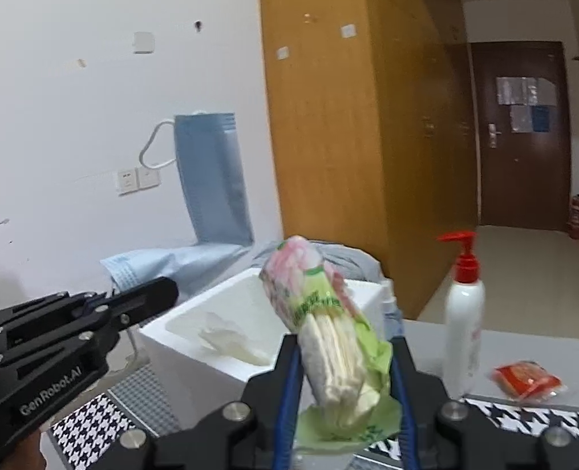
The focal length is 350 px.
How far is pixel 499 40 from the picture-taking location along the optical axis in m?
2.739

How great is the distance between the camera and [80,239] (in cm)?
103.4

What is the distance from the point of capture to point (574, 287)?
1788mm

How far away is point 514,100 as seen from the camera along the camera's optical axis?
2844 millimetres

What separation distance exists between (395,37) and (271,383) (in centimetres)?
177.3

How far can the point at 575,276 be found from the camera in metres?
1.909

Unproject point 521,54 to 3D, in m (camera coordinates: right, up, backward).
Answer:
(2.264, 1.920, -2.639)

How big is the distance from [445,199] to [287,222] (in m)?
1.173

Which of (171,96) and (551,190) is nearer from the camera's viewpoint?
(171,96)

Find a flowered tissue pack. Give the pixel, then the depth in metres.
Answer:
(330, 323), 0.095 metres

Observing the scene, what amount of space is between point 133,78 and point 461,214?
261.4 centimetres

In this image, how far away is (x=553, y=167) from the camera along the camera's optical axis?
2762mm

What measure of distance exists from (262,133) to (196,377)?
5.041ft

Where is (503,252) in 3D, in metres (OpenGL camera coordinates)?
(1.843, -0.133, -2.618)

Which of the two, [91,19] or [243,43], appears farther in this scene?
[243,43]

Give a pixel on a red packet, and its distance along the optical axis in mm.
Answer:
[529,378], 311 mm

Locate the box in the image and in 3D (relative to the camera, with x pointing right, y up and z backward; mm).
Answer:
(252, 317), at (-46, -98, -411)

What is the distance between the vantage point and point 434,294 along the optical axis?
2.148 m

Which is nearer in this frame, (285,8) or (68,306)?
(68,306)

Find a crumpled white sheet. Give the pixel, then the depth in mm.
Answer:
(229, 337), 253 mm

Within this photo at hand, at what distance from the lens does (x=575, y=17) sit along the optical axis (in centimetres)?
198.7

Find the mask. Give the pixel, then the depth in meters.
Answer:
[211,178], 0.205 meters

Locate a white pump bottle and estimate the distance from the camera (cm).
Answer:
[462, 317], 32.0 cm
